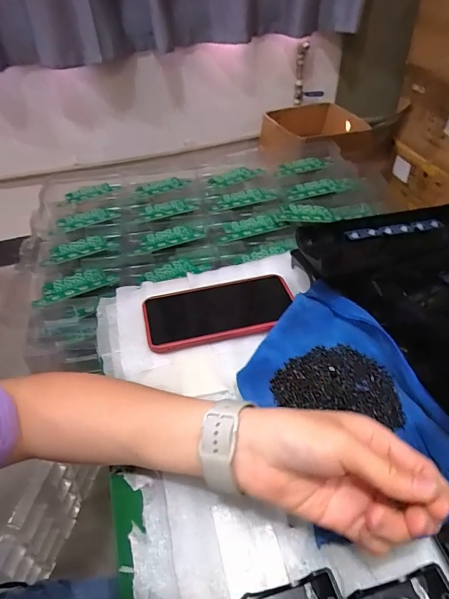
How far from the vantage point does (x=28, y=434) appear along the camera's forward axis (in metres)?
0.32

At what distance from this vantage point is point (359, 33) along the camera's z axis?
156.2 centimetres

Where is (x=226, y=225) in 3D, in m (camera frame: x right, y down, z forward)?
(0.004, -0.140, 0.771)

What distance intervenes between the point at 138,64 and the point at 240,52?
0.36 metres

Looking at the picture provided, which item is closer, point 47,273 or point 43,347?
point 43,347

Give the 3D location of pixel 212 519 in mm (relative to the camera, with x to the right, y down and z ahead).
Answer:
(-9, 163, 297)

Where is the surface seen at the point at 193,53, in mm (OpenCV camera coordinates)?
(-104, -806, 1348)

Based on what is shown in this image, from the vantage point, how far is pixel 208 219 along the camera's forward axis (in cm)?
77.7

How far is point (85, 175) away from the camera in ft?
5.24

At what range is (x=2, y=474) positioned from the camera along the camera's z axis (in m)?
1.00

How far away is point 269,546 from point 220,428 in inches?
4.09

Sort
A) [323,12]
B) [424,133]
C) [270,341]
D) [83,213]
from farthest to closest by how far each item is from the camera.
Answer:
[424,133], [323,12], [83,213], [270,341]

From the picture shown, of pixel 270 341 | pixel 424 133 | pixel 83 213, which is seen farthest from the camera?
pixel 424 133

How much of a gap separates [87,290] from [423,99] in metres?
1.49

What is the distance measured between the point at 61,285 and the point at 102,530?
723 millimetres

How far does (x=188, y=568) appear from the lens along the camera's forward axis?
0.28 metres

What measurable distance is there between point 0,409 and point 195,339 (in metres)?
0.18

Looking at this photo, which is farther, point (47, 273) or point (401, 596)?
point (47, 273)

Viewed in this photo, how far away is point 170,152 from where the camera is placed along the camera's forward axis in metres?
1.65

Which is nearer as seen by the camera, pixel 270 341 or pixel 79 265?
pixel 270 341

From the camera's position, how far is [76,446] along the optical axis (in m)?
0.31

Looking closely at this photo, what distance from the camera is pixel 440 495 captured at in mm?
222

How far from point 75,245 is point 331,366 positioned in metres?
0.51
